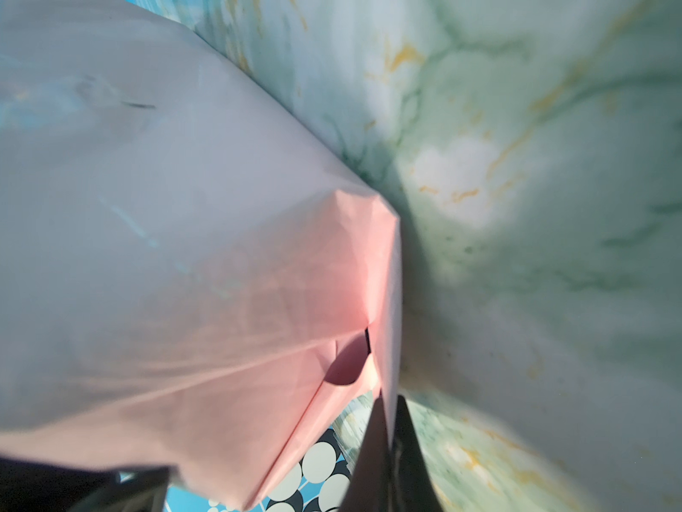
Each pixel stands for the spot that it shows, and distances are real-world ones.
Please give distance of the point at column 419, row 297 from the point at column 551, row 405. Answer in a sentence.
The vector from the point at column 419, row 297 to the point at column 551, row 405 has a length of 40 mm.
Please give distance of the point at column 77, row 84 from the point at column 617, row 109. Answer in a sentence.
The vector from the point at column 77, row 84 to the point at column 617, row 109 has a length of 125 mm.
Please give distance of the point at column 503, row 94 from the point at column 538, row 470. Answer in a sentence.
The vector from the point at column 503, row 94 to the point at column 538, row 470 has a length of 85 mm.
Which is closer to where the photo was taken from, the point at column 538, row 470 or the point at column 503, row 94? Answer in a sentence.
Between the point at column 538, row 470 and the point at column 503, row 94, the one more in the foreground is the point at column 503, row 94.
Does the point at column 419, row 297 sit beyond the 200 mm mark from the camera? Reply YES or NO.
NO.
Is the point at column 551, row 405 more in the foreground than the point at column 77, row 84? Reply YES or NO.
YES.
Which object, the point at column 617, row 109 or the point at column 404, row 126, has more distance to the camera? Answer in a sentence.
Depth comparison of the point at column 617, row 109 and the point at column 404, row 126: the farther is the point at column 404, row 126.
